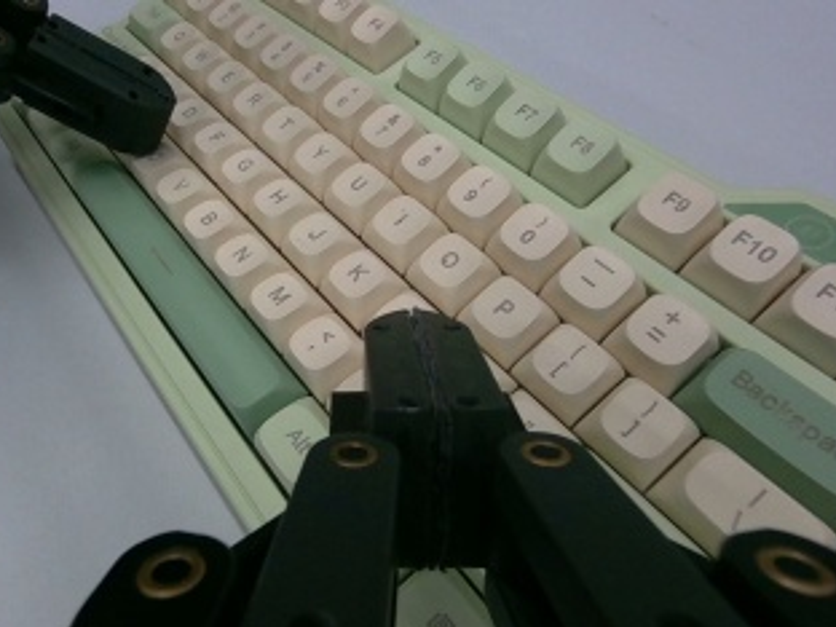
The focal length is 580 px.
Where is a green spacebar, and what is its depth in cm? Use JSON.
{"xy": [245, 371], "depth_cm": 14.3}
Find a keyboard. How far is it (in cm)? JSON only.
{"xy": [376, 180], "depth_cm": 16.4}
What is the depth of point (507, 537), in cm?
6.6
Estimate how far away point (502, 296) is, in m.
0.138
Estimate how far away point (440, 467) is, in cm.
7.3
